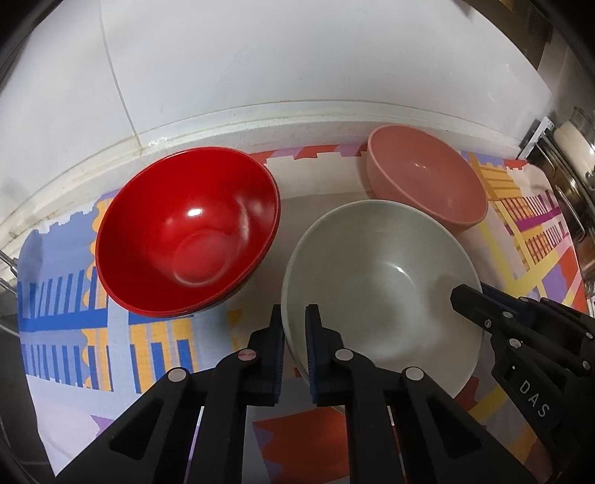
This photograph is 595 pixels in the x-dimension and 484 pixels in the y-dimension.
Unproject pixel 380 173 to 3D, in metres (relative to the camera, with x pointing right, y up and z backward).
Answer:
(0.063, 0.059, -0.151)

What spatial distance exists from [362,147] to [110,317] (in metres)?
0.296

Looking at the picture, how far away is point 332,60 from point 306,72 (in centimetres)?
2.8

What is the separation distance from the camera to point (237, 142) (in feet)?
0.648

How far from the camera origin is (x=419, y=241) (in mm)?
138

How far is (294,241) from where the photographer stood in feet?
0.579

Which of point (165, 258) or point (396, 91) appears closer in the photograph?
point (165, 258)

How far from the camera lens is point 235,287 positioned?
0.096 metres

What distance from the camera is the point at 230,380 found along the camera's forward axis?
62 millimetres

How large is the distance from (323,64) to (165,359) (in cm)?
27.5

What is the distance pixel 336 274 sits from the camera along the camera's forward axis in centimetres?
14.7

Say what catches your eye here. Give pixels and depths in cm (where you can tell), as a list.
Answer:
- white wall (260,55)
- grey-white bowl (379,291): 15.4 cm
- red bowl (186,231): 15.6 cm

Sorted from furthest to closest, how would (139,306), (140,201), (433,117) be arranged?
(433,117)
(140,201)
(139,306)

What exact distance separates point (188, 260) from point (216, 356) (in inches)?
2.77

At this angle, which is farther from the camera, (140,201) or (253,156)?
(253,156)

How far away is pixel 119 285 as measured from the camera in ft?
0.323

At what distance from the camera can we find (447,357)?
108 millimetres

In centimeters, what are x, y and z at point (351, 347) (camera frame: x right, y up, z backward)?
(3.7, -6.1, -13.7)
